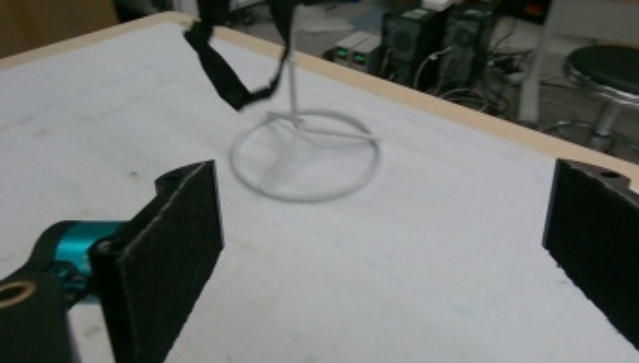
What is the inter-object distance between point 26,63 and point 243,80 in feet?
0.95

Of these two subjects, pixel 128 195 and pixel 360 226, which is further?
pixel 128 195

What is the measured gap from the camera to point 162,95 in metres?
0.46

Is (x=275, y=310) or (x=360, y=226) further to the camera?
(x=360, y=226)

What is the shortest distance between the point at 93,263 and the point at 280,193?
0.26m

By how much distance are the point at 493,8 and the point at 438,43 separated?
27.3cm

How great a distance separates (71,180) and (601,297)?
1.244 feet

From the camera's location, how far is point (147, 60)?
20.97 inches

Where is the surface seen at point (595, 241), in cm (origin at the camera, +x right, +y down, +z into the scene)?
(5.8, 1.3, 8.2)

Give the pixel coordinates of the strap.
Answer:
(226, 73)

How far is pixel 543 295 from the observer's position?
0.25 metres

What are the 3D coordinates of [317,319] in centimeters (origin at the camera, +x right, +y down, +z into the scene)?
(-0.1, 8.3, 24.6)

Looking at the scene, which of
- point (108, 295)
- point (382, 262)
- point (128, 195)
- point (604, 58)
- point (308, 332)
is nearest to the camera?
point (108, 295)

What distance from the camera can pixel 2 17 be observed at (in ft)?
5.53

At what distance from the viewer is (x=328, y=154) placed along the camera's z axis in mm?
371

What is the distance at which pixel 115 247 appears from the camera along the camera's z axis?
6.5cm

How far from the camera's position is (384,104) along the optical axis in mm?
436

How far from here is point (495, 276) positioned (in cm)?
26.6
